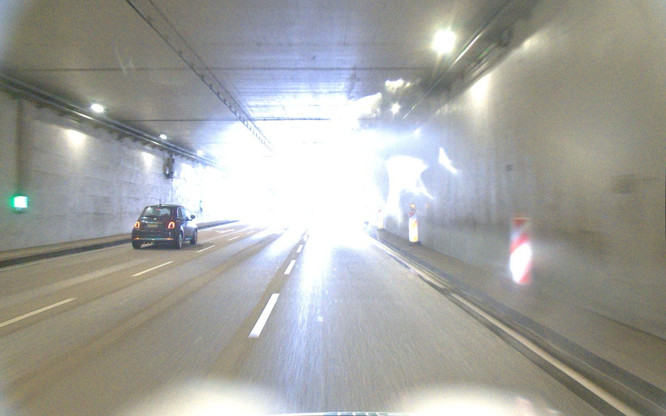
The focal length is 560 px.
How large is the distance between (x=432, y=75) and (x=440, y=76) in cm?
221

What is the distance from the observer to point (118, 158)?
968 inches

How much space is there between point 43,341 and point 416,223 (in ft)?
50.0

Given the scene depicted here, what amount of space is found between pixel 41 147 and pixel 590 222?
16510mm

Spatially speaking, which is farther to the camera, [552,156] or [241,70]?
[241,70]

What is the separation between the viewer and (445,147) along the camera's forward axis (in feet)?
54.0

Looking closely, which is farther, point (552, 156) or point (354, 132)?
point (354, 132)

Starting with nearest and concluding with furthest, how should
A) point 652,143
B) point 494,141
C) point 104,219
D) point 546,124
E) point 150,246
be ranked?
1. point 652,143
2. point 546,124
3. point 494,141
4. point 150,246
5. point 104,219

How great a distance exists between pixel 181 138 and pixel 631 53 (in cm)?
2697

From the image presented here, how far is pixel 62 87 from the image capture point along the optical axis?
1712cm

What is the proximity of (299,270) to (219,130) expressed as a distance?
667 inches

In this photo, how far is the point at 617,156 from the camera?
6936 millimetres

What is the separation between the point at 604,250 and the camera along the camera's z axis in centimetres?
731

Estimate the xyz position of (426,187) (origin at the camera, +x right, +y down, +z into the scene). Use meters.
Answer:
(3.09, -0.57, 19.69)

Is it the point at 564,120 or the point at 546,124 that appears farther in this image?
the point at 546,124

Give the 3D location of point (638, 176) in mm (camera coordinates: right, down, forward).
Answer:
(3470, -313, 6474)

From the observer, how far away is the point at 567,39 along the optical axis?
26.8 feet

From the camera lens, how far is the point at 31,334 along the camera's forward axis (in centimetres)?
668

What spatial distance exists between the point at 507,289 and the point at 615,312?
2.15 metres

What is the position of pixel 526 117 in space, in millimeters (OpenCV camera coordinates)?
(3314, -1463, 9895)

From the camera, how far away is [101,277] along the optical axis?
466 inches

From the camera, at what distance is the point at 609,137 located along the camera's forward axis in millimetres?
7139

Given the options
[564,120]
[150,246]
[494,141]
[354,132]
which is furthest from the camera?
[354,132]
